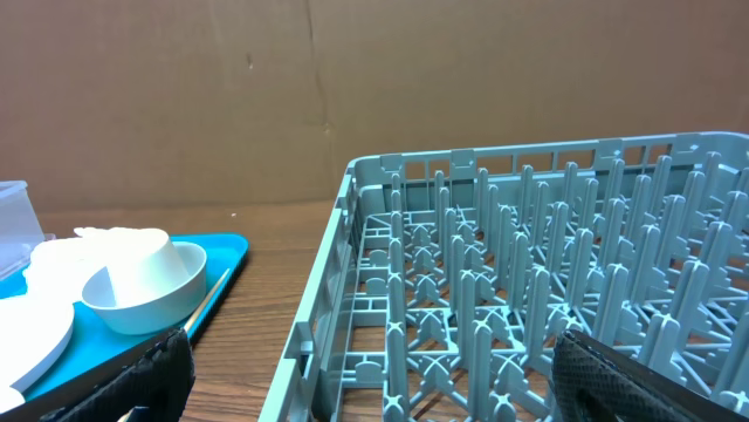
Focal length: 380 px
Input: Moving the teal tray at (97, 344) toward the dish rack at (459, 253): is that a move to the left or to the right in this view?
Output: right
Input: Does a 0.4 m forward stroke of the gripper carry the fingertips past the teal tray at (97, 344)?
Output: yes
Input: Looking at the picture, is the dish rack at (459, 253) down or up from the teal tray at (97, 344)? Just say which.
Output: up
